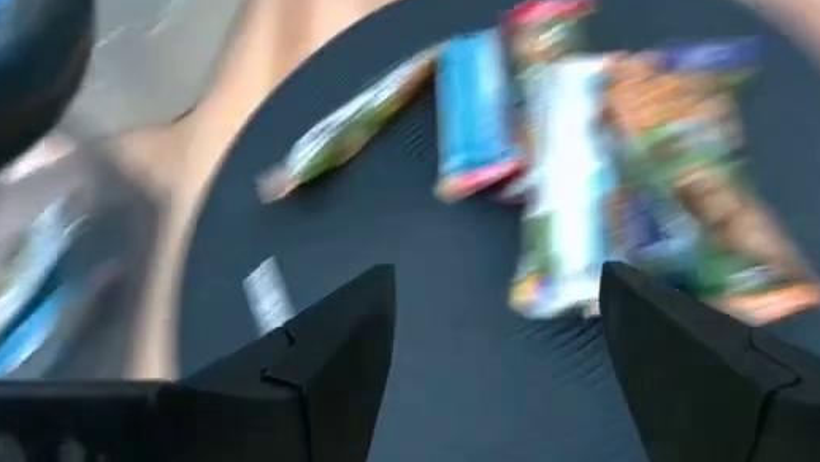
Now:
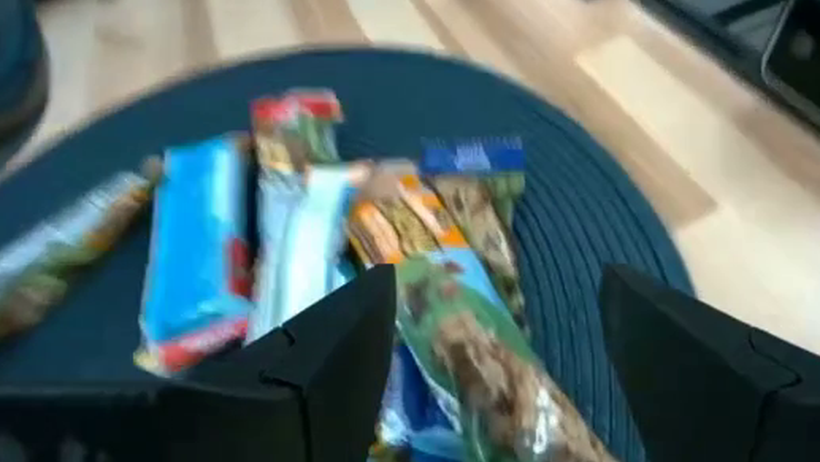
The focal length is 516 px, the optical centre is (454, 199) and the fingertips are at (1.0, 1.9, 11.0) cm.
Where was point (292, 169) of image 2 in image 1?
[549, 57]
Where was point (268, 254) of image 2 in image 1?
[535, 121]
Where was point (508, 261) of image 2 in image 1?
[735, 132]
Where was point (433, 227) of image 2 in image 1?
[674, 105]
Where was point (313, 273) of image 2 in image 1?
[572, 137]
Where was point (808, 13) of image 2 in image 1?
out of view
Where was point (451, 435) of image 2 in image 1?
[684, 240]
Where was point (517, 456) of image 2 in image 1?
[730, 256]
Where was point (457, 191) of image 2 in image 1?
[691, 79]
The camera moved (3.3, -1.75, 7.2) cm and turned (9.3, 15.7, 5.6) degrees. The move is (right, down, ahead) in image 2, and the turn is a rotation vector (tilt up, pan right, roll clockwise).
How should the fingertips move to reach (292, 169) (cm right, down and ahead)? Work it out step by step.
Match in image 1: (549, 57)
Lens distortion: small
With the camera's turn undone = (549, 57) rotated by (-9.3, -15.7, -5.6) degrees = (396, 144)
Parallax in x = 396 - 292 = 104 px
Pixels from centre = 396 - 454 = -58 px
Depth = (focal length * move right - pixels from centre * move ahead) / parallax = (516 * 3.3 - (-58) * 7.2) / 104 = (1702.8 - (-417.6)) / 104 = 2120.4 / 104 = 20.4 cm
Right of the camera = (x - centre x) * depth / focal length = (292 - 454) * 20.4 / 516 = -6.4 cm
Down from the camera = (y - centre y) * depth / focal length = (169 - 199) * 20.4 / 516 = -1.2 cm
From the fingertips = (right, down, depth) - fingertips = (-6.4, -1.2, 20.4) - (1.0, 1.9, 11.0) = (-7.4, -3.1, 9.4) cm
Between the fingers? no
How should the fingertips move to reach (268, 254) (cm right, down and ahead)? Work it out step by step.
Match in image 1: (535, 121)
Lens distortion: small
With the camera's turn undone = (535, 121) rotated by (-9.3, -15.7, -5.6) degrees = (389, 205)
Parallax in x = 389 - 268 = 121 px
Pixels from centre = 389 - 454 = -65 px
Depth = (focal length * move right - pixels from centre * move ahead) / parallax = (516 * 3.3 - (-65) * 7.2) / 121 = (1702.8 - (-468)) / 121 = 2170.8 / 121 = 17.9 cm
Right of the camera = (x - centre x) * depth / focal length = (268 - 454) * 17.9 / 516 = -6.5 cm
Down from the camera = (y - centre y) * depth / focal length = (254 - 199) * 17.9 / 516 = 1.9 cm
From the fingertips = (right, down, depth) - fingertips = (-6.5, 1.9, 17.9) - (1.0, 1.9, 11.0) = (-7.5, 0.0, 6.9) cm
Between the fingers? no
